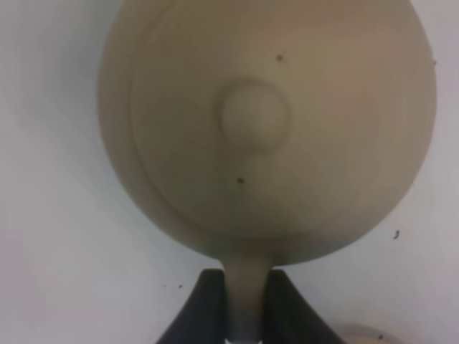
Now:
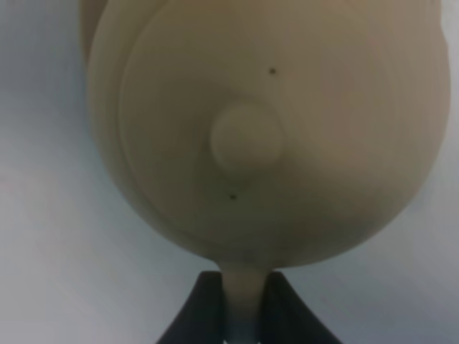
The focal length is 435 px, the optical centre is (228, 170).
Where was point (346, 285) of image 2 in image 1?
out of view
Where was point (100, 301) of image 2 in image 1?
out of view
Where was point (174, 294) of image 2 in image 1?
out of view
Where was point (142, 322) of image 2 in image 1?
out of view
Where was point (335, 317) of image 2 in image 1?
out of view
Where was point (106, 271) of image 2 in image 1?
out of view
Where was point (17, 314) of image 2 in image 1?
out of view
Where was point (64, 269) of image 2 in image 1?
out of view
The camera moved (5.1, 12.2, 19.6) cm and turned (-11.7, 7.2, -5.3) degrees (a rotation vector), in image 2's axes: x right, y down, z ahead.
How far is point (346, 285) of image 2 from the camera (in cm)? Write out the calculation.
Same point in image 1: out of view, so can't triangulate
Depth ≈ 17.8 cm
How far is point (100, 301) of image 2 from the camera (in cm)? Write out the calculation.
Same point in image 1: out of view, so can't triangulate
Depth ≈ 20.6 cm
